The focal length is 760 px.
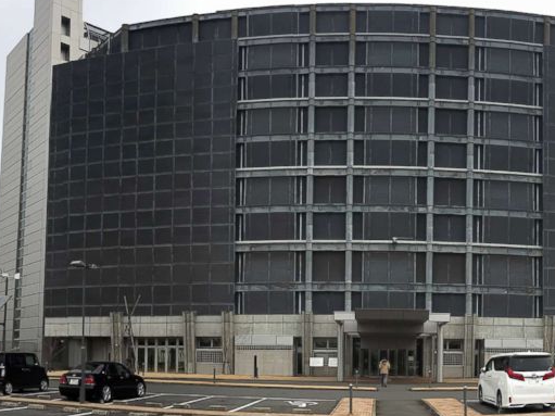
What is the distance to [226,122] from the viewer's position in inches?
2687

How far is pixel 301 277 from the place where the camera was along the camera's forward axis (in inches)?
2568

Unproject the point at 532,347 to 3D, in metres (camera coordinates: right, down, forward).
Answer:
(21.95, 12.00, 63.23)

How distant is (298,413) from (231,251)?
137 feet

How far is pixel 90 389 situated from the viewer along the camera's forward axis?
29186 mm

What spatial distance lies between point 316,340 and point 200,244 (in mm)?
13414

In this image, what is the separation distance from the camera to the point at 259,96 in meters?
68.1

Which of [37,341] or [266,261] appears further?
[37,341]

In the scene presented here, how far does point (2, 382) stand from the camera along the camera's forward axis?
3437 centimetres

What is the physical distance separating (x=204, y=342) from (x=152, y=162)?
1719cm

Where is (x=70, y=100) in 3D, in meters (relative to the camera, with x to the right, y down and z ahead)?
(-20.15, -10.54, 77.57)

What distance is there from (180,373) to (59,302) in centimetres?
1630

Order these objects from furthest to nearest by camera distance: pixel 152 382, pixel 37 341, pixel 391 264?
pixel 37 341 > pixel 391 264 > pixel 152 382

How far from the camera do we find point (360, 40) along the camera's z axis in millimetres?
66292

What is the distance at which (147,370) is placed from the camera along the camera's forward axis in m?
69.5

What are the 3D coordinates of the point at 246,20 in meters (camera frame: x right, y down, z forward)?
(-2.75, -16.91, 69.30)

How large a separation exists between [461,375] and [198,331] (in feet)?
75.6

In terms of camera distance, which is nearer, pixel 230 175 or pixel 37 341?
pixel 230 175

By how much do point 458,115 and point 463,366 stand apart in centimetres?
2172

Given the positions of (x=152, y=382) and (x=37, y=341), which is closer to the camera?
(x=152, y=382)

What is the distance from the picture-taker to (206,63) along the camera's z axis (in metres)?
69.7

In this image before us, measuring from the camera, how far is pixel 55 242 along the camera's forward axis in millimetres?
76988

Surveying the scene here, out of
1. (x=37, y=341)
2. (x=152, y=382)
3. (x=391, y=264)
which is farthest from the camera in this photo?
(x=37, y=341)
